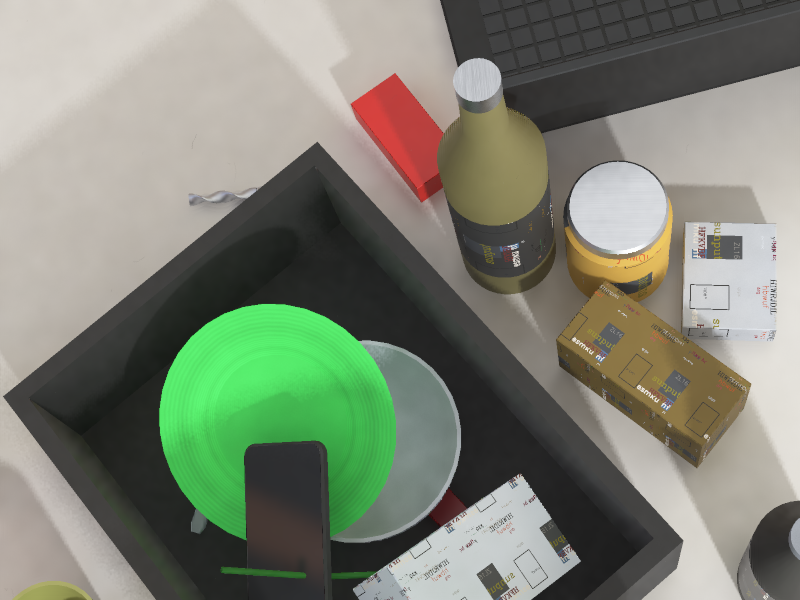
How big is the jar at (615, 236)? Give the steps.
True size ≈ 9.3 cm
Endpoints: (612, 284), (622, 161)
Apparent size = √((622 − 612)² + (284 − 161)²) = 123 px
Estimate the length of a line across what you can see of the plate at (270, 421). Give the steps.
True size ≈ 17.7 cm
Endpoints: (160, 425), (394, 417)
Apparent size = √((394 − 160)² + (425 − 417)²) = 234 px
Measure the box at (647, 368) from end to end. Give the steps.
True size ≈ 13.8 cm
Endpoints: (576, 316), (727, 428)
Apparent size = √((727 − 576)² + (428 − 316)²) = 188 px
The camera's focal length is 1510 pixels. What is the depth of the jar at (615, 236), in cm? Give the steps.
Depth = focal length × true size ÷ apparent size = 1510 × 9.3 ÷ 123 = 114.2 cm
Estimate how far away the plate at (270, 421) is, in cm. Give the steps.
Depth = focal length × true size ÷ apparent size = 1510 × 17.7 ÷ 234 = 114.2 cm
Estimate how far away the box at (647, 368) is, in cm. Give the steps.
Depth = focal length × true size ÷ apparent size = 1510 × 13.8 ÷ 188 = 110.8 cm
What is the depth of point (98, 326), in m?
1.12
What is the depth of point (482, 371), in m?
1.16
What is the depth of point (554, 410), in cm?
105.4
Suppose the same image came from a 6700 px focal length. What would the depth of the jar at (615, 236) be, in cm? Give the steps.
Depth = focal length × true size ÷ apparent size = 6700 × 9.3 ÷ 123 = 506.6 cm
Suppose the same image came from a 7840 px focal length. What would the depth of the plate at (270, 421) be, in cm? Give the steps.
Depth = focal length × true size ÷ apparent size = 7840 × 17.7 ÷ 234 = 593.0 cm
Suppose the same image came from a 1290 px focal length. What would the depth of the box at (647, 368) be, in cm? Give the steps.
Depth = focal length × true size ÷ apparent size = 1290 × 13.8 ÷ 188 = 94.7 cm
